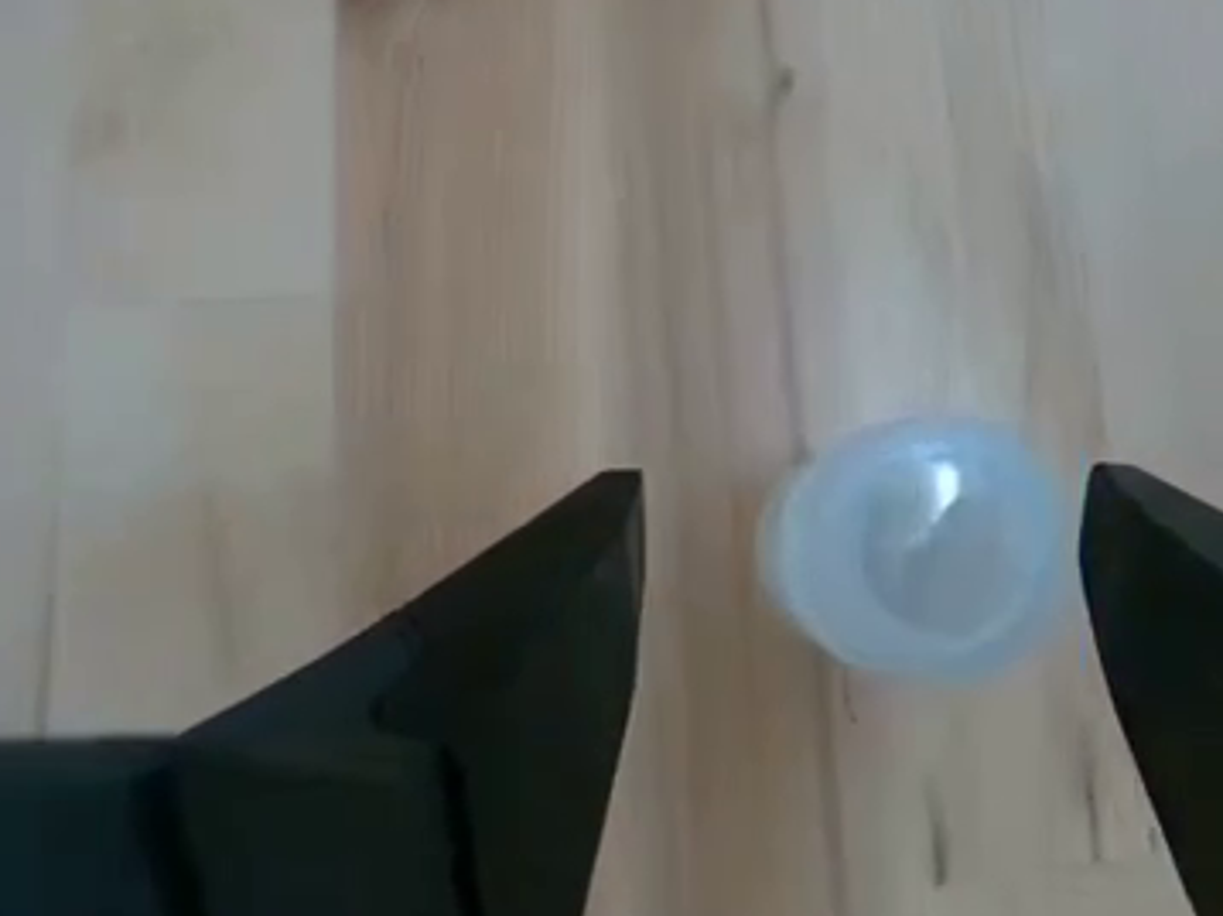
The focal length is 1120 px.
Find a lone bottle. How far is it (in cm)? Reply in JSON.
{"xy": [913, 545], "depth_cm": 12.9}
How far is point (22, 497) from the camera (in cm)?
17.6
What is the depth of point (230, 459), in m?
0.181
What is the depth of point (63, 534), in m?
0.176
